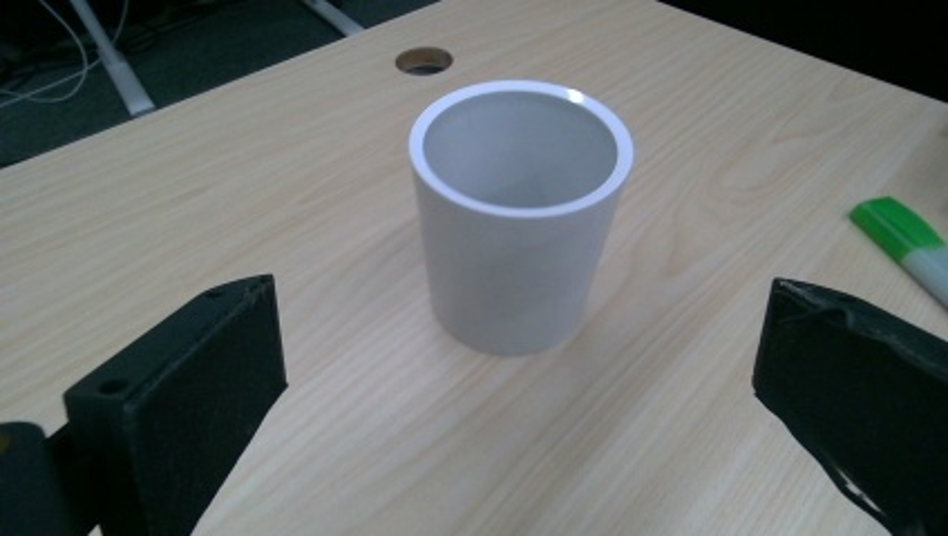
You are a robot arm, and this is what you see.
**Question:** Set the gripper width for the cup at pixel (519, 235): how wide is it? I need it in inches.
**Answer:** 2.9 in

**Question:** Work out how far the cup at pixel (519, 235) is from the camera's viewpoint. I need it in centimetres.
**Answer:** 17.0 cm

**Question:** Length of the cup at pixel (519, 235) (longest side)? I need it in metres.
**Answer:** 0.124 m

